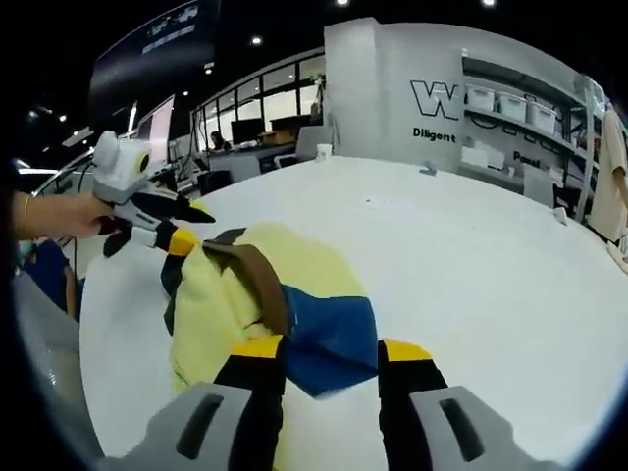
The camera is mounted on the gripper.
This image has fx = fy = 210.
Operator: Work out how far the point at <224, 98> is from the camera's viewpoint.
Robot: 158.6 in
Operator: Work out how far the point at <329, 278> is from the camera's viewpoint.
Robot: 7.9 in
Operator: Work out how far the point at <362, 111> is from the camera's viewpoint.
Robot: 81.4 in
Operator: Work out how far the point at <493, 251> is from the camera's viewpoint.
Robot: 10.3 in
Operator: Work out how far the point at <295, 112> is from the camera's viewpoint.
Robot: 128.3 in
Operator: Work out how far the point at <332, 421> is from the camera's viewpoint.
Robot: 4.1 in
